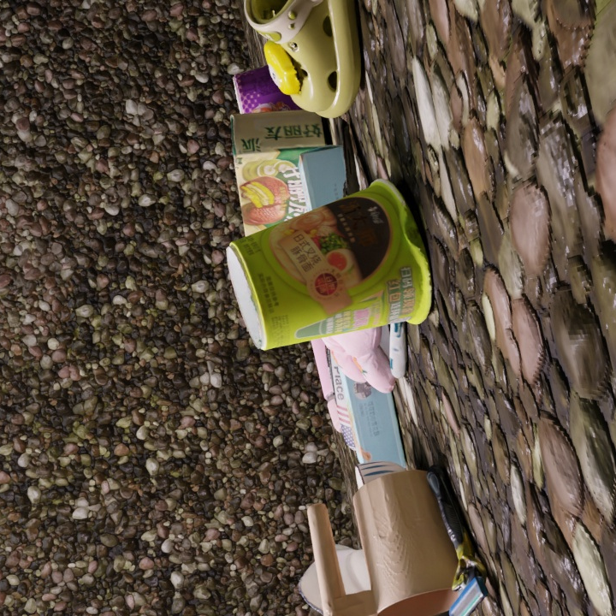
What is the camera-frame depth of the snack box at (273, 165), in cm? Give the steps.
Edge pixels: (247, 113), (247, 235)
Actual size parallel to the image plane: about 16.3 cm
Size in the image = 235 - 113 = 122 px
Focal length: about 790 px
Distance from the camera = focal length * actual size / size in the image = 790 * 16.3 / 122 = 105.5 cm
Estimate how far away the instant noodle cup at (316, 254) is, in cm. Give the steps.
Edge pixels: (239, 310), (422, 241)
Actual size parallel to the image plane: about 14.1 cm
Size in the image = sqrt((422 - 239)^2 + (310 - 241)^2) = 196 px
Distance from the camera = focal length * actual size / size in the image = 790 * 14.1 / 196 = 56.8 cm
